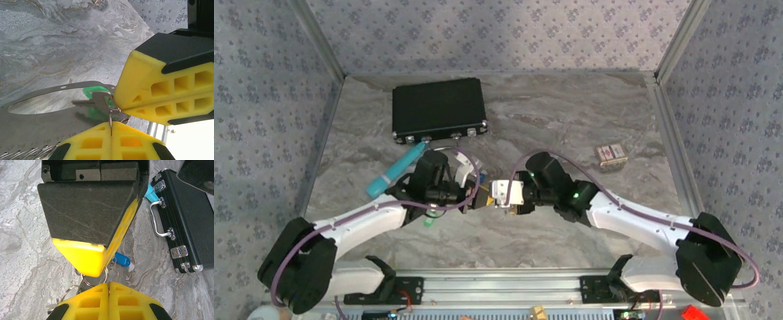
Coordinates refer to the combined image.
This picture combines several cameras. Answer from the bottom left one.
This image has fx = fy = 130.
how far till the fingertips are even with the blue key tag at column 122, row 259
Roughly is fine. The approach-axis offset between the TCP and the blue key tag at column 122, row 259 is 15 centimetres.
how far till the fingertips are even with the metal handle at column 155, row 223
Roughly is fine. The approach-axis offset between the TCP and the metal handle at column 155, row 223 is 27 centimetres.
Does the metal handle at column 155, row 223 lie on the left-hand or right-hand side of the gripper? Relative to the gripper, the metal handle at column 155, row 223 is on the right.
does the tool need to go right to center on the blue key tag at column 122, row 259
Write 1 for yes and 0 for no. 1
